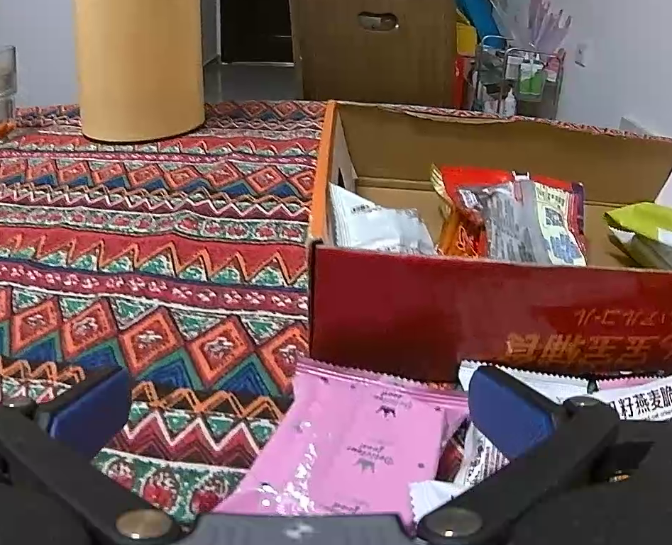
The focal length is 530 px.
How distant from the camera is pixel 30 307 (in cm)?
26.9

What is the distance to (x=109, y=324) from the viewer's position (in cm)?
26.0

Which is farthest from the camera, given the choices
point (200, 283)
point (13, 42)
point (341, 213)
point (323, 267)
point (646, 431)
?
point (13, 42)

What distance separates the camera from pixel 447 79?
1.156 meters

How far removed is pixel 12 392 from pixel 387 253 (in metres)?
0.183

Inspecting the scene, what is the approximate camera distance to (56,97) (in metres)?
2.503

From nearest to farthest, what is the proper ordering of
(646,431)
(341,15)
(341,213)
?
(646,431) < (341,213) < (341,15)

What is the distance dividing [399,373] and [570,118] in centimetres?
193.8

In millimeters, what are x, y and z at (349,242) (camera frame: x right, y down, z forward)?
(6, -14, 241)

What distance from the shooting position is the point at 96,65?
1.519 ft

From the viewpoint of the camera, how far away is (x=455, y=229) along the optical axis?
0.321m

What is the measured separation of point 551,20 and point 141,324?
7.402 ft

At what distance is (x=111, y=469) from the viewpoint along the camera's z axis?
0.187 m

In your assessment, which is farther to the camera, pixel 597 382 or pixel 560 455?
pixel 597 382

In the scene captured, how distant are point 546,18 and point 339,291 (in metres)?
2.297

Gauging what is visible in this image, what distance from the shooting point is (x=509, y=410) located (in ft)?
0.391

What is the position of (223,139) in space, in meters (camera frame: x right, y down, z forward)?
(-0.112, -0.133, 0.514)

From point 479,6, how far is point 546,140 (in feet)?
7.819

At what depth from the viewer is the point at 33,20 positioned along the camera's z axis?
2.254 m

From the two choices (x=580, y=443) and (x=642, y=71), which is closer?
(x=580, y=443)

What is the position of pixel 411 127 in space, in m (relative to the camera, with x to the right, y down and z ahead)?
(0.060, -0.113, 0.404)

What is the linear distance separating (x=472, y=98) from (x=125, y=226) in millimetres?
1879

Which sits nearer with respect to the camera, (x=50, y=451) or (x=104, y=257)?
(x=50, y=451)
